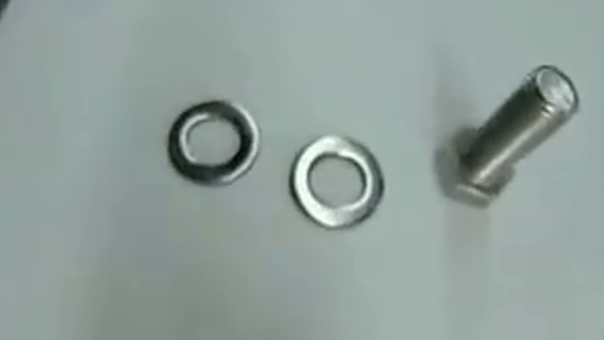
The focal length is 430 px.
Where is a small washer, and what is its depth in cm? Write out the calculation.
Location: (334, 216)
Edge pixels: (291, 182), (383, 182)
Apparent size = 383 - 291 = 92 px
Actual size ≈ 3.5 cm
Depth = focal length * actual size / apparent size = 430 * 3.5 / 92 = 16.4 cm
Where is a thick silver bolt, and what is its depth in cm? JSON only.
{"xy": [541, 104], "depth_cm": 9.9}
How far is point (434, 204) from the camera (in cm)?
15.5
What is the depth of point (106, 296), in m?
0.147
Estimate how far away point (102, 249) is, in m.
0.152
